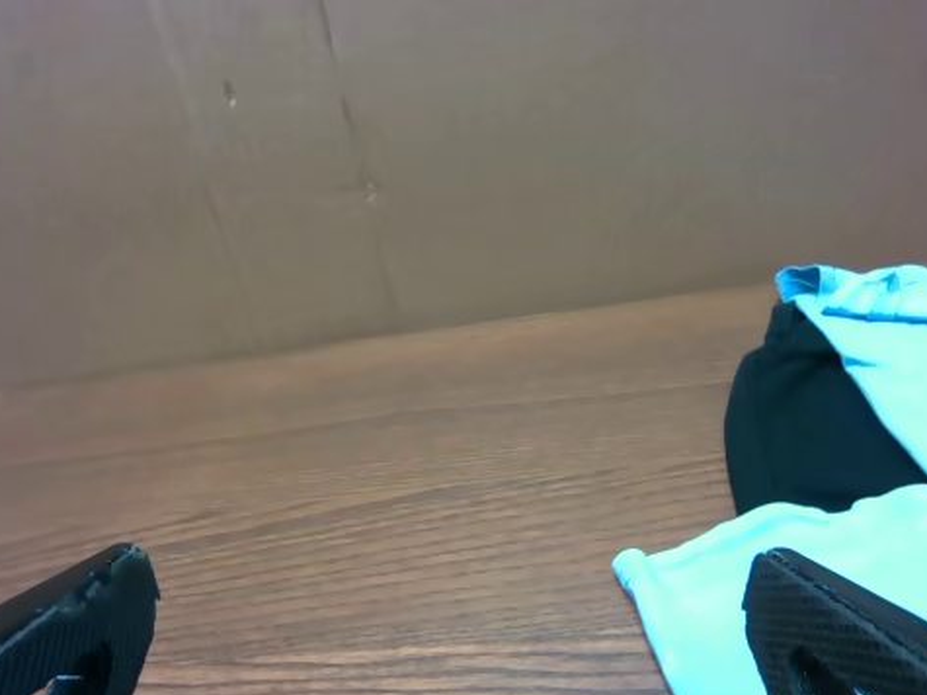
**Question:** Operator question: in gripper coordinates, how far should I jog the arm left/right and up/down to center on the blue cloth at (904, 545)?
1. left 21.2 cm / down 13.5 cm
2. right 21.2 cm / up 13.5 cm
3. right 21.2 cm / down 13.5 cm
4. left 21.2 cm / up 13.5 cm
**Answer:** 3.

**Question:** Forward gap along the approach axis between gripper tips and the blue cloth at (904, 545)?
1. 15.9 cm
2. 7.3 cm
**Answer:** 1.

